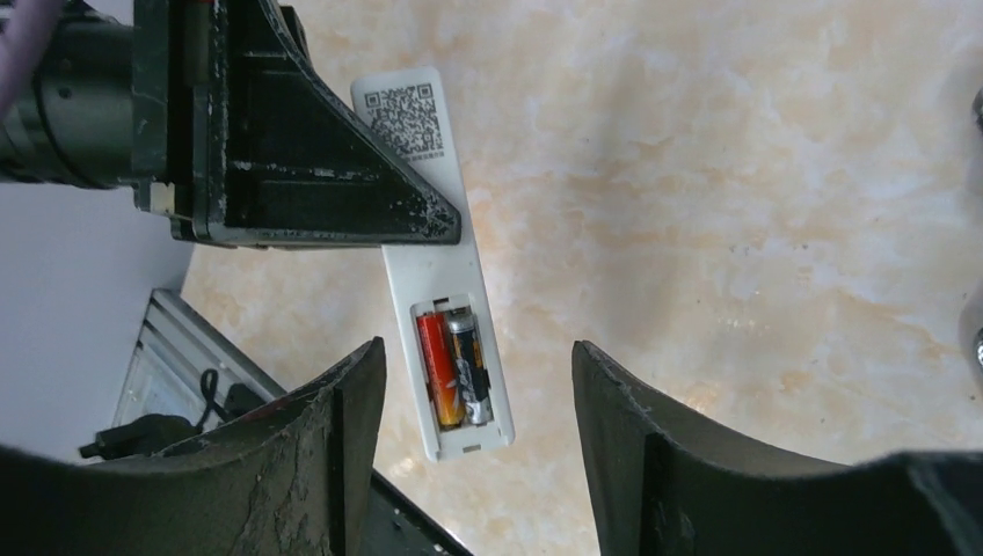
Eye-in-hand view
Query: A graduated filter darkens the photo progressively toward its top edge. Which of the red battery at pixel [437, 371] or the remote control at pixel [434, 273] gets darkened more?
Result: the remote control
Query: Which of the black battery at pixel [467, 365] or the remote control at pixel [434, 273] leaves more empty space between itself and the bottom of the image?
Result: the remote control
